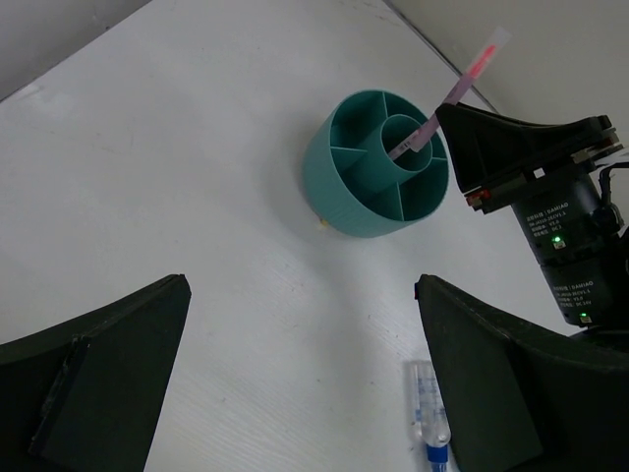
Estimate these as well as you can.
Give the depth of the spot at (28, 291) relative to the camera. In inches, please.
around 13 inches
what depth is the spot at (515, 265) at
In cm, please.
around 56 centimetres
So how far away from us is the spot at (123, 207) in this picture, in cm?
around 37 centimetres
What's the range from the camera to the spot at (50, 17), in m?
around 0.37 metres
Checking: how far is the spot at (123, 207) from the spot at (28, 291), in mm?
around 105 millimetres
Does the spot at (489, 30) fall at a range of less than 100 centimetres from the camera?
yep
